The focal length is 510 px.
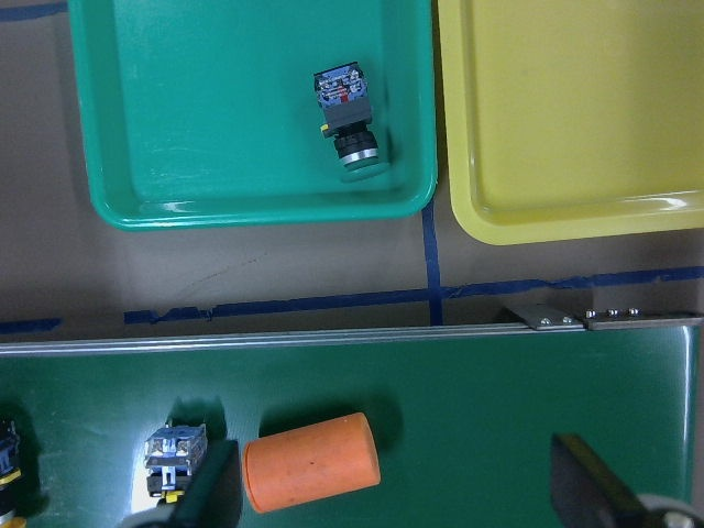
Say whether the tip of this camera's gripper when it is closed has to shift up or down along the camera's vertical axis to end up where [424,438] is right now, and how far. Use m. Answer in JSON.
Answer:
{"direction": "down", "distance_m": 0.060}

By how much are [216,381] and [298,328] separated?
8.6cm

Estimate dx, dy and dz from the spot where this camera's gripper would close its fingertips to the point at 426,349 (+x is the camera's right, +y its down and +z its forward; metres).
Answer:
(0.035, -0.002, 0.174)

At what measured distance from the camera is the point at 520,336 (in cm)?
33.2

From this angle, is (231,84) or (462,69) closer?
(462,69)

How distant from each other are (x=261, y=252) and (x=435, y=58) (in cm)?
19.1

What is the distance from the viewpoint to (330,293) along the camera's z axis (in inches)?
15.85

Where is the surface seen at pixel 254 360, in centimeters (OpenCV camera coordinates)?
(-6.6, 6.4, 33.9)

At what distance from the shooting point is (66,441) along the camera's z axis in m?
0.348

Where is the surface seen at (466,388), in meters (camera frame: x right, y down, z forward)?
(0.074, 0.082, 0.338)

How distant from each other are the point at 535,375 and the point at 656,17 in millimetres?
272

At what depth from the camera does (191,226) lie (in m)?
0.368

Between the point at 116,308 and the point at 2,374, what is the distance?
0.089 metres

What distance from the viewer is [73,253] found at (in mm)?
400

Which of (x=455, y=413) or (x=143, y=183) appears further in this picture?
(x=143, y=183)

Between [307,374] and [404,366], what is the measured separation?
0.064m

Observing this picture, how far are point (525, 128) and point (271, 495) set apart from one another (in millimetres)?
310

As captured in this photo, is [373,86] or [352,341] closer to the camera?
[352,341]

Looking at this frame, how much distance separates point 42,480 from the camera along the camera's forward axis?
352 millimetres

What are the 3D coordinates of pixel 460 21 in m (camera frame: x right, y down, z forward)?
(0.071, -0.163, 0.342)

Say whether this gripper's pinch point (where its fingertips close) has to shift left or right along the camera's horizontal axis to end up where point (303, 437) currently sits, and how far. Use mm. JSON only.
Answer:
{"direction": "left", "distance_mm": 44}

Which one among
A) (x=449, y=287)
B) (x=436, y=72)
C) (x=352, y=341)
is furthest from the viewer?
(x=449, y=287)

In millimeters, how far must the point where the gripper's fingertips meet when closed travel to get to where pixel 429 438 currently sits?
198

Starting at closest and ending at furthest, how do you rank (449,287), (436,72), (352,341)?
(352,341) < (436,72) < (449,287)

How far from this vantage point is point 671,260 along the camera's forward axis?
395 millimetres

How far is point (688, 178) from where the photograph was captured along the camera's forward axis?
383mm

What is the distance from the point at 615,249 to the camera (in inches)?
15.52
